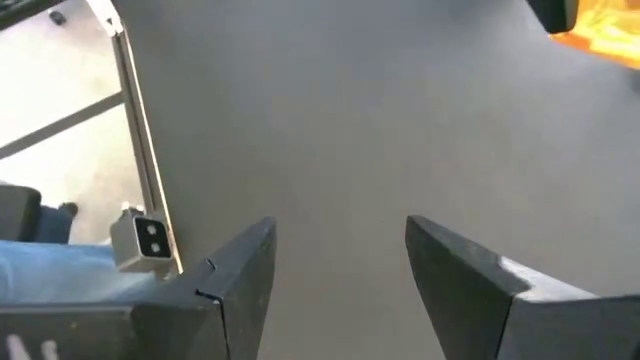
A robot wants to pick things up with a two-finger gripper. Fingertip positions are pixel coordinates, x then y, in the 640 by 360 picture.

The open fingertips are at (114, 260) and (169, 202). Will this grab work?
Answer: Yes

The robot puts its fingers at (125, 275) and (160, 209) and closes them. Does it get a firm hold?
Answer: Yes

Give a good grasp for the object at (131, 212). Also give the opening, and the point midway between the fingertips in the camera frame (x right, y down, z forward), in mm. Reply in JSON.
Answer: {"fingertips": [[128, 278], [165, 214]], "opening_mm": 67, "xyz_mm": [-165, 63, 311]}

